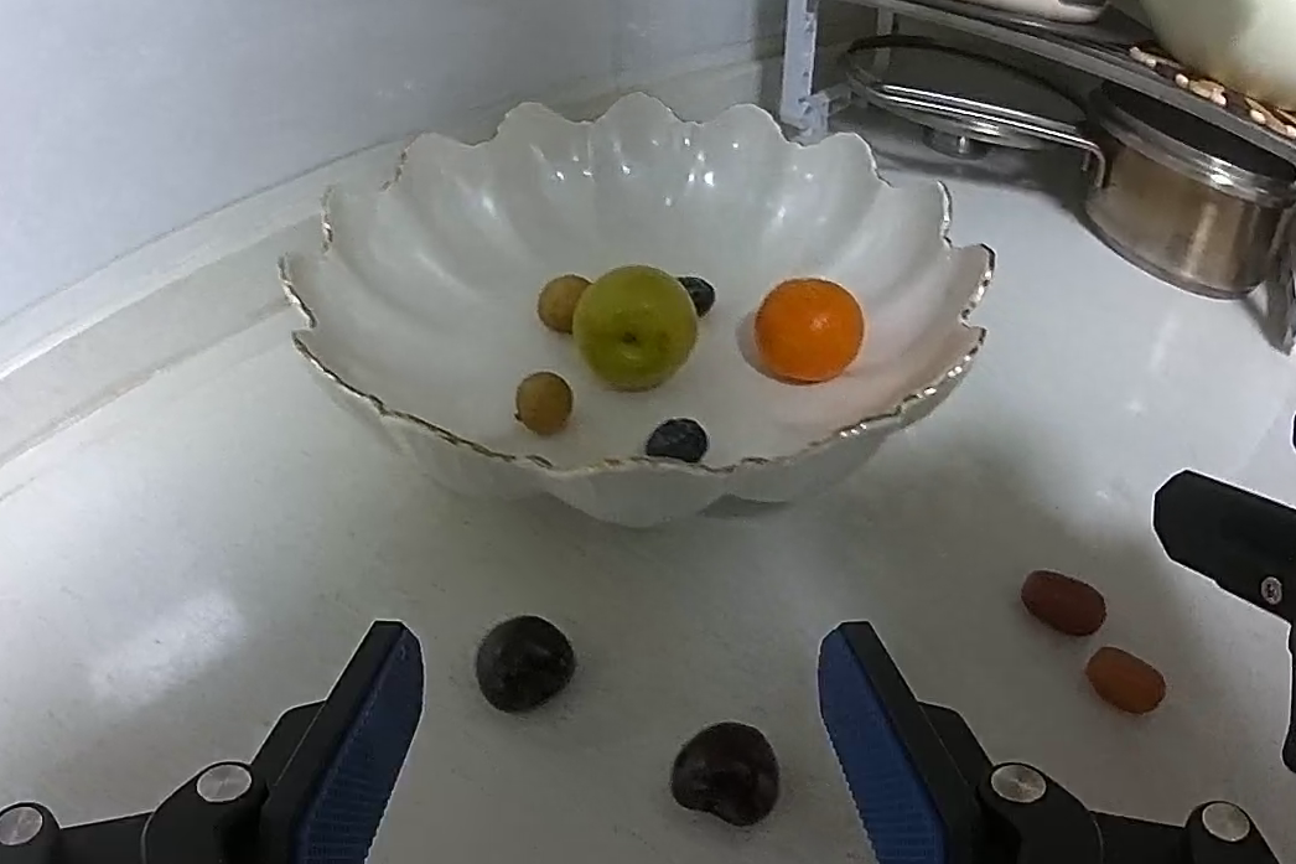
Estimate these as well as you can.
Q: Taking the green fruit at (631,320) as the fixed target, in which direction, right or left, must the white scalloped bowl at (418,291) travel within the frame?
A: right
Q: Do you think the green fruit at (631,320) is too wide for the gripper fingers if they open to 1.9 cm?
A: yes
